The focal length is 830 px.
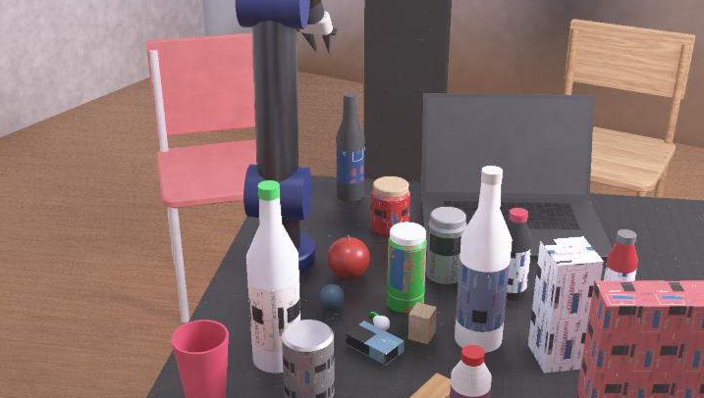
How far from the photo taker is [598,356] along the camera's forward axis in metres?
1.077

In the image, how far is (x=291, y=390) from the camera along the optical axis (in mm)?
1189

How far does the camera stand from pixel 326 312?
1414 millimetres

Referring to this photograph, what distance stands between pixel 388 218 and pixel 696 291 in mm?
669

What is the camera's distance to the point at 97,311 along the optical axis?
2834mm

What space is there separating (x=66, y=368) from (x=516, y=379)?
174.4cm

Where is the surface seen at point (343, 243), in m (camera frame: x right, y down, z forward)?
(-0.016, 0.080, 1.483)

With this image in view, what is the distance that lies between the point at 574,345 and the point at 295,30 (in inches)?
26.39

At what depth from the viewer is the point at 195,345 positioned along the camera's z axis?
120.5 cm

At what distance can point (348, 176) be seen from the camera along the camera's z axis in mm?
1757

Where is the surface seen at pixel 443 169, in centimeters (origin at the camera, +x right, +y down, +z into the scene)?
(19.4, -6.4, 177.0)

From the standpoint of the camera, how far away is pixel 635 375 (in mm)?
1092

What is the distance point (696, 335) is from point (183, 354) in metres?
0.674

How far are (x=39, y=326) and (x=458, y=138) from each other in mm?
1694

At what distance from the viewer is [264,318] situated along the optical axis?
1227 millimetres

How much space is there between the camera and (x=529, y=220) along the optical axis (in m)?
1.682

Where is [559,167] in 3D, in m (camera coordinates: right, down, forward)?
(0.438, -0.068, 1.760)
